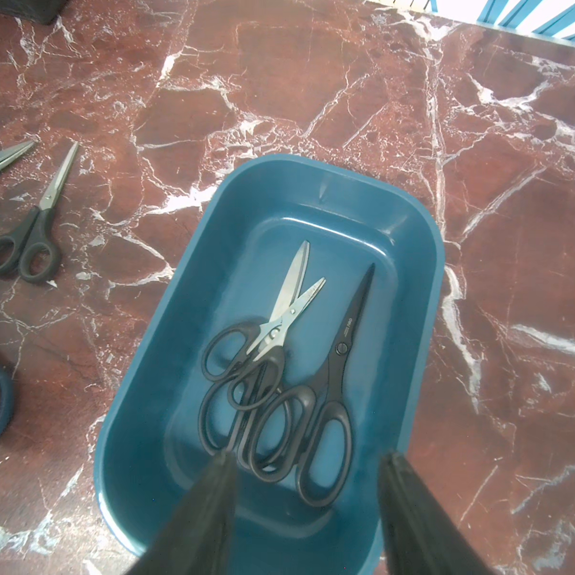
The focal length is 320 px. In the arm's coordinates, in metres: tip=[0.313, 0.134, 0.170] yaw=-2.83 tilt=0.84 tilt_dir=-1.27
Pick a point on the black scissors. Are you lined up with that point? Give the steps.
Black scissors: at (305, 434)
Where the gripper would land if lowered straight down: (302, 441)
Offset right in the picture ≈ 0.002 m
Offset up in the picture ≈ 0.005 m
Picture right, in the arm's axes = (cos(yaw), sin(yaw)) = (cos(-2.83), sin(-2.83)) = (-0.952, -0.307)
Picture up, in the arm's axes = (-sin(yaw), cos(yaw)) = (0.307, -0.952)
Move = offset right × picture right + offset up × picture up = 0.002 × (-0.952, -0.307) + 0.005 × (0.307, -0.952) = (0.000, -0.005) m
Goal = tip + move = (0.313, 0.134) + (0.000, -0.005) = (0.313, 0.129) m
Length of the move = √(0.000² + (-0.005)²) = 0.005 m
Lined up (within 0.02 m)? 0.005 < 0.02, so yes
